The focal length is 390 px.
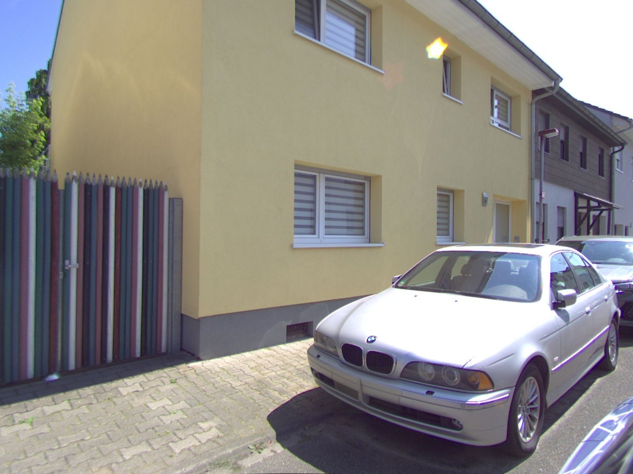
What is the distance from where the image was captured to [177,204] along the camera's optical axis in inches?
184

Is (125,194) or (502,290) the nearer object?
(125,194)

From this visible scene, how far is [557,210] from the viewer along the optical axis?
13.7m

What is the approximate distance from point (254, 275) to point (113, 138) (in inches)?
159

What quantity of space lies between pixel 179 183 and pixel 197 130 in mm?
726

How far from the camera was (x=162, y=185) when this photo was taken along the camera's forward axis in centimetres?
471

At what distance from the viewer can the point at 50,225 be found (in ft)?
12.3

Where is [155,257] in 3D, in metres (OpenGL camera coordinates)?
(-1.88, -0.23, -4.47)

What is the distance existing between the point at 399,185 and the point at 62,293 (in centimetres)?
544

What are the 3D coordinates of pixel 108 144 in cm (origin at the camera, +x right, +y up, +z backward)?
(-388, 165, -706)

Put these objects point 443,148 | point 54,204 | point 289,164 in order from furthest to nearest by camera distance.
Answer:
point 443,148
point 289,164
point 54,204

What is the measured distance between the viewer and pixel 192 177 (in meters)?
4.58

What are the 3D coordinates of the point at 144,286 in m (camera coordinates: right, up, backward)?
(-1.98, -0.55, -4.41)

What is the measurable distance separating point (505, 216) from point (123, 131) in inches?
415

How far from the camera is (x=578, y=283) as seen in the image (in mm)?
4882

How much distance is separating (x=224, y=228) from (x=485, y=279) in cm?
323

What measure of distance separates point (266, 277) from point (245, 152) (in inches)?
61.5

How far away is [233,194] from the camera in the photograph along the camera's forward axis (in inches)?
186

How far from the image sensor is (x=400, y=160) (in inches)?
281

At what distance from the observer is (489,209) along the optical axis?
9.76 metres

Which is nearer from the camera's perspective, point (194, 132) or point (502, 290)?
point (194, 132)

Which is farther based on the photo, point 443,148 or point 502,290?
point 443,148

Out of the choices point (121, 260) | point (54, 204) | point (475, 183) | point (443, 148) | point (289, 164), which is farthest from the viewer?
point (475, 183)
